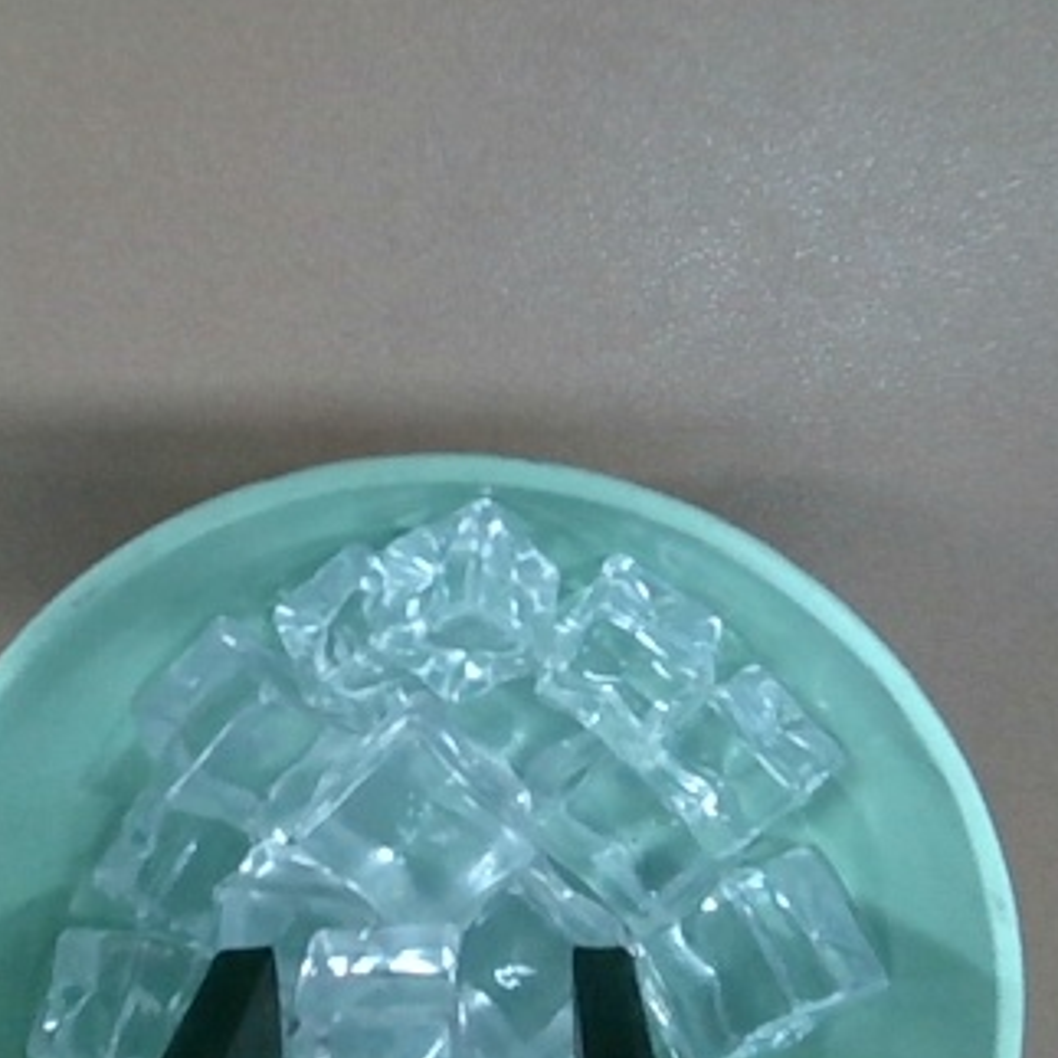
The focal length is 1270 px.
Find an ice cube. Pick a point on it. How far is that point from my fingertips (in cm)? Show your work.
Where the fingertips would meet: at (421, 1017), depth ≈ 16.4 cm
Ice cube: at (466, 601), depth ≈ 16.5 cm
Forward = object depth − fingertip depth = 16.5 − 16.4 = 0.1 cm
Right of the fingertips ≈ 0.6 cm
Down from the fingertips ≈ -5.4 cm
Total distance = √(forward² + right² + down²) = √(0.1² + 0.6² + (-5.4)²) = 5.4 cm
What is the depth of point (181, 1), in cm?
18.6
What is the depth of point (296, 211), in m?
0.189
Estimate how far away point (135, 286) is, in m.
0.191
